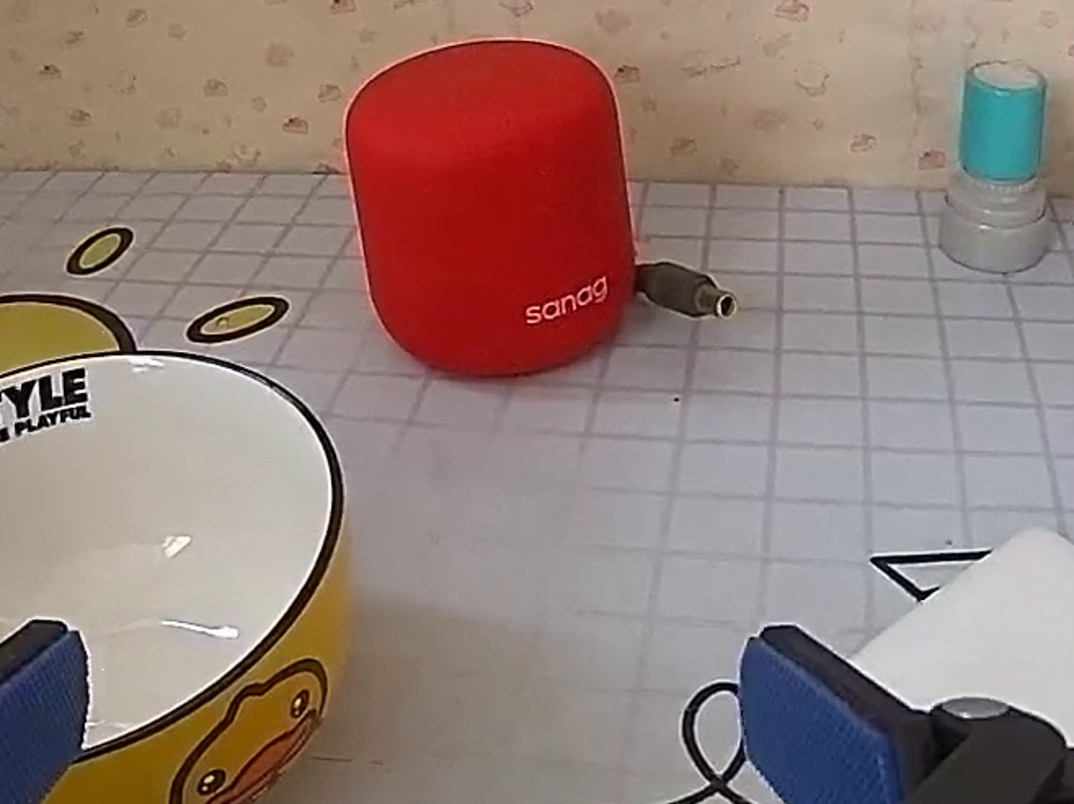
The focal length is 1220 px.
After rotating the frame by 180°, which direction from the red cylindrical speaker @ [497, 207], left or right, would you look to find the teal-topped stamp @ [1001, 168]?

left

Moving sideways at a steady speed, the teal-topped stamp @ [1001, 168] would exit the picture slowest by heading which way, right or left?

left

